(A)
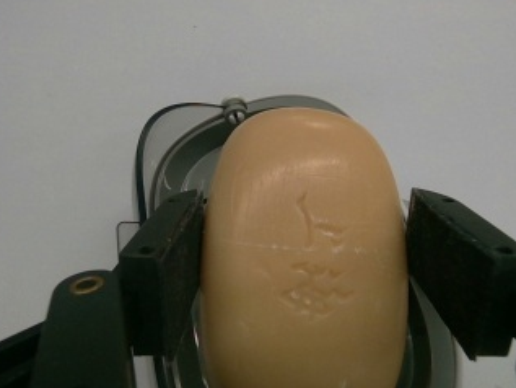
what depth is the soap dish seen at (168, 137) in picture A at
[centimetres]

The distance between the lens and the soap dish seen at (168, 137) in picture A is 11.9 centimeters.

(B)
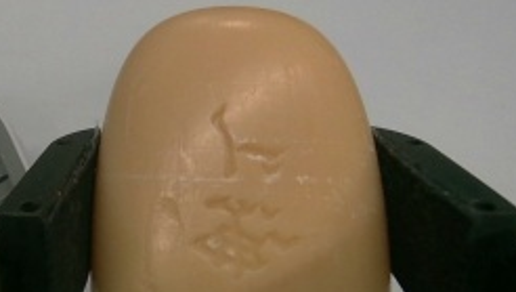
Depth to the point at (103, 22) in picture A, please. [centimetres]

The estimated depth of the point at (103, 22) in picture A from the camera is 23.0 centimeters.

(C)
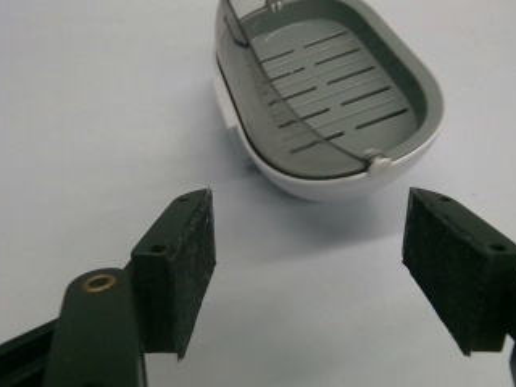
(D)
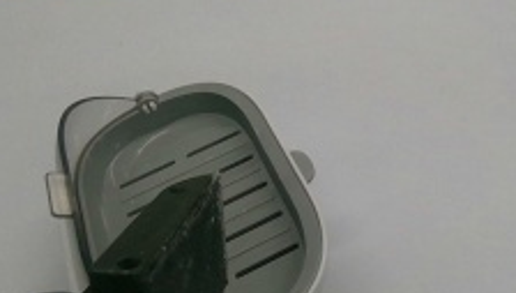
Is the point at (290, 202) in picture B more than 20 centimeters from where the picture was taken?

no

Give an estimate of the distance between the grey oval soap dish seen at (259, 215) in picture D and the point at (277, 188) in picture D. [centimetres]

Between the grey oval soap dish seen at (259, 215) in picture D and the point at (277, 188) in picture D, the distance is 1.3 centimeters.

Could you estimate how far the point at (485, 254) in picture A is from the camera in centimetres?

The camera sees the point at (485, 254) in picture A at a depth of 6.6 centimeters.

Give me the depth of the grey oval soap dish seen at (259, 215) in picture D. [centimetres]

The grey oval soap dish seen at (259, 215) in picture D sits 19.4 centimeters from the camera.

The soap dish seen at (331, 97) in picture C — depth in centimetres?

The estimated depth of the soap dish seen at (331, 97) in picture C from the camera is 16.8 centimeters.

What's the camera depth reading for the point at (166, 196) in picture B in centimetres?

The point at (166, 196) in picture B sits 7.7 centimeters from the camera.

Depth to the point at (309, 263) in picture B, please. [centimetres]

Seen from the camera, the point at (309, 263) in picture B lies at a depth of 7.7 centimeters.

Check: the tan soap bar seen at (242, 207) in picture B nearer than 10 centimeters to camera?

yes

